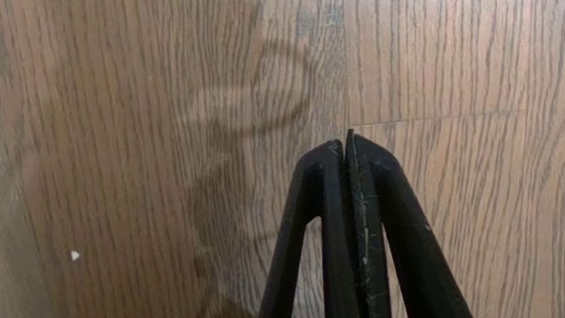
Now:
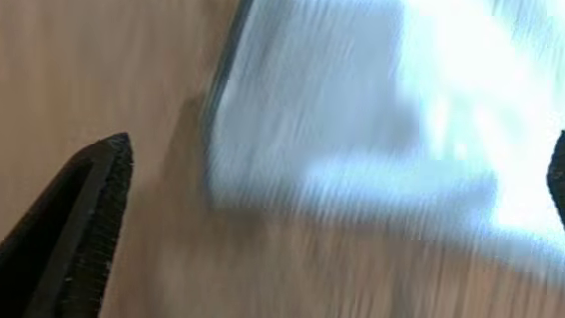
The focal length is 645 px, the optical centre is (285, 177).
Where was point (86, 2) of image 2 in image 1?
out of view
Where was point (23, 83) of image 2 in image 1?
out of view
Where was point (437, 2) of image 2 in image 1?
out of view
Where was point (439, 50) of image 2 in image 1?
out of view
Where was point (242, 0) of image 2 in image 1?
out of view
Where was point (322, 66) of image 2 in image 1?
out of view
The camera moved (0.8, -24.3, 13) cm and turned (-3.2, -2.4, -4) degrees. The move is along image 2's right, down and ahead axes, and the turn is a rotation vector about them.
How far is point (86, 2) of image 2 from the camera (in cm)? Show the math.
In image 1: out of view, so can't triangulate
Estimated depth ≈ 22.2 cm
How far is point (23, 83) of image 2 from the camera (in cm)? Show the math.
In image 1: out of view, so can't triangulate
Estimated depth ≈ 23.6 cm
